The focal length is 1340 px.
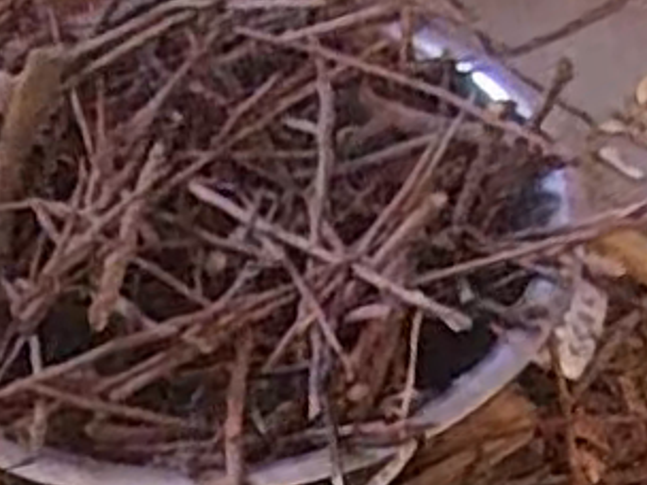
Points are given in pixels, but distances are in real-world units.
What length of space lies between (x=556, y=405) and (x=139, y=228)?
10.33 inches

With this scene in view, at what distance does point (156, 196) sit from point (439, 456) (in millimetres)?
215

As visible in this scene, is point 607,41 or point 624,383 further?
point 607,41

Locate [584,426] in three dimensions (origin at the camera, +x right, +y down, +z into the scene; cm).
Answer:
(15.5, 11.0, 78.9)

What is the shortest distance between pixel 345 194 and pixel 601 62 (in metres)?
0.285

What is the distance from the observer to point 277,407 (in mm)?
674

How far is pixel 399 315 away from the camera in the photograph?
664 mm

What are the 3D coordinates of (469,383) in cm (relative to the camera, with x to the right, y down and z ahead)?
(7.1, 6.9, 65.3)

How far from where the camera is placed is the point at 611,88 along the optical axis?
0.953 meters

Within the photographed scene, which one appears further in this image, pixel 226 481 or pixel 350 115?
pixel 350 115

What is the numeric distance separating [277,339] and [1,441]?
14.0cm

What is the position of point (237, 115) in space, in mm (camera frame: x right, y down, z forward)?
(-46, -69, 737)

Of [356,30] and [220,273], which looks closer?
[220,273]

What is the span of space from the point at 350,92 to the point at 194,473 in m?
0.286

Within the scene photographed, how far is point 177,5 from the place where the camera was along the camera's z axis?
2.464 feet

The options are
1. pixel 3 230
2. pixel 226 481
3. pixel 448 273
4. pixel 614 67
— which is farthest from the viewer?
pixel 614 67

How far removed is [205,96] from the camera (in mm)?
771

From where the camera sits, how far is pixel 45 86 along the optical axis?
0.758 m

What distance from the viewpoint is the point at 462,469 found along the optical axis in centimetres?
75.9

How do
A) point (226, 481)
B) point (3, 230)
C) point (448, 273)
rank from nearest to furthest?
point (226, 481)
point (448, 273)
point (3, 230)

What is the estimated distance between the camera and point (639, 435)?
792mm

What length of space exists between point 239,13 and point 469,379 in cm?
23.6

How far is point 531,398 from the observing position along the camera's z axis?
78.7 cm
